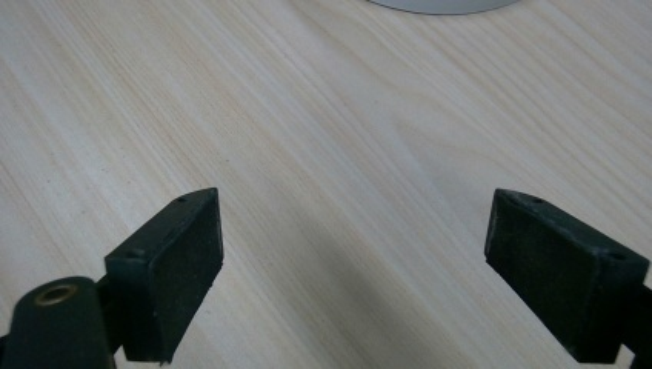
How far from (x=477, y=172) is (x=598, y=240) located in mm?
102

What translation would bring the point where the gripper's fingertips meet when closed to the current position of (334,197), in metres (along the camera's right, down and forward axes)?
(-0.004, -0.002, 0.049)

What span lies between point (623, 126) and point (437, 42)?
108mm

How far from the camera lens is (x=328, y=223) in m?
0.158

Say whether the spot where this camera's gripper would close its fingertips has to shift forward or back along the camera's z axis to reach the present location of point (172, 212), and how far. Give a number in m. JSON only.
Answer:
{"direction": "back", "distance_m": 0.032}

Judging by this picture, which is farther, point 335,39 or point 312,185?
point 335,39

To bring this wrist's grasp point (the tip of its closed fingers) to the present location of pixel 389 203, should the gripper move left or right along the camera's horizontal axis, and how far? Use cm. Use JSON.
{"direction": "right", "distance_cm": 2.2}

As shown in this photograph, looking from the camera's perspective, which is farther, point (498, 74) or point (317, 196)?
point (498, 74)

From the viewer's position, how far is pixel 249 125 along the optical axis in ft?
0.554

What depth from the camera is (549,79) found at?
18.2 centimetres

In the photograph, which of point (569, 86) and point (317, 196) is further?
point (569, 86)

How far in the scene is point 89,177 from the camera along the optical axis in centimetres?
15.8

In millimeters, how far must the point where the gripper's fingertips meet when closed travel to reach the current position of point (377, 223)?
50

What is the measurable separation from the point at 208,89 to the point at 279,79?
0.122ft

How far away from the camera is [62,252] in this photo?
14.9cm

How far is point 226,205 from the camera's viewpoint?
15.8 cm

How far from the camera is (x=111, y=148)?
163 millimetres

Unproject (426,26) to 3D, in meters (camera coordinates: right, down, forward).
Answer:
(0.058, -0.090, 0.188)

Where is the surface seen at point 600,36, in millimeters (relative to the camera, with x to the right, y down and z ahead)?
(159, -86, 191)

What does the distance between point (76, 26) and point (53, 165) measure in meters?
0.079

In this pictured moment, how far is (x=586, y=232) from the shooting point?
71 mm

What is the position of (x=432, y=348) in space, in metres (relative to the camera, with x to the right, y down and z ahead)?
(0.047, 0.071, 0.145)

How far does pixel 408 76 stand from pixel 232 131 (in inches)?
3.83

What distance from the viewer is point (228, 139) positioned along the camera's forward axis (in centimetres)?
16.6

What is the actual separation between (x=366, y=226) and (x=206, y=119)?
96 mm
